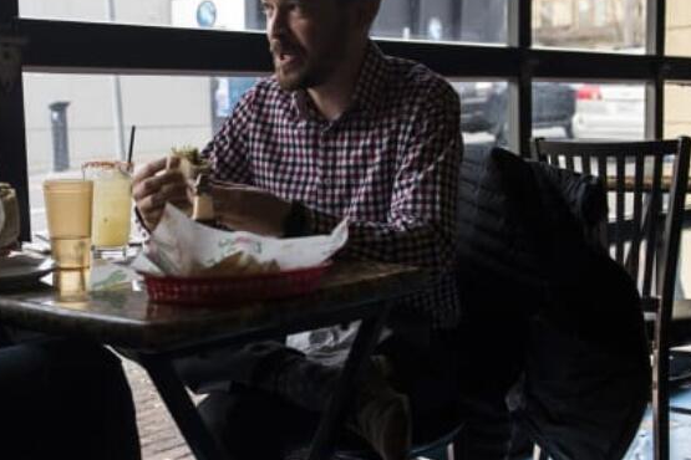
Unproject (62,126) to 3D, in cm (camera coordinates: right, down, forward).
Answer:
(-59, -22, 233)

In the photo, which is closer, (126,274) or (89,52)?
(126,274)

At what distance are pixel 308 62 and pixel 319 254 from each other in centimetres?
73

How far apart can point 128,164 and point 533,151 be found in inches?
75.3

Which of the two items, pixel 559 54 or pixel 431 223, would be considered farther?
pixel 559 54

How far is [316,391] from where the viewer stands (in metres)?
1.82

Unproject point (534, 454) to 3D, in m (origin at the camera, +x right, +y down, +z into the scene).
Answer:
(0.54, 0.65, 3.37)

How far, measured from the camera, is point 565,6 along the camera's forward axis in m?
4.21

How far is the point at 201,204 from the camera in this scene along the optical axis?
171cm

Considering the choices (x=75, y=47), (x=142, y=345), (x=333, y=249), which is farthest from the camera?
(x=75, y=47)

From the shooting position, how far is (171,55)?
2.48m

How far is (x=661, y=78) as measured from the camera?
177 inches

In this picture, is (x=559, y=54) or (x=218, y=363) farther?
(x=559, y=54)

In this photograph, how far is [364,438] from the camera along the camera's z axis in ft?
6.29

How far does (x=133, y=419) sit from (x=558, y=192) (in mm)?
1067

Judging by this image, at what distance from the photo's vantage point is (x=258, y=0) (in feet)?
9.25

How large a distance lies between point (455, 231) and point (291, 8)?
1.66 ft

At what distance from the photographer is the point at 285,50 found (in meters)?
2.11

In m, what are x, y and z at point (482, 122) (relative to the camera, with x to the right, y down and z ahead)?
(0.43, -0.35, 3.79)

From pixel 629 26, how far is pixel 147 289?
351 centimetres

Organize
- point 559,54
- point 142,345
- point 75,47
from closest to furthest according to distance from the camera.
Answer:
point 142,345 < point 75,47 < point 559,54

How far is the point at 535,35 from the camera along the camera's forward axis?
12.9 ft

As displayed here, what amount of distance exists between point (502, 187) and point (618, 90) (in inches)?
100
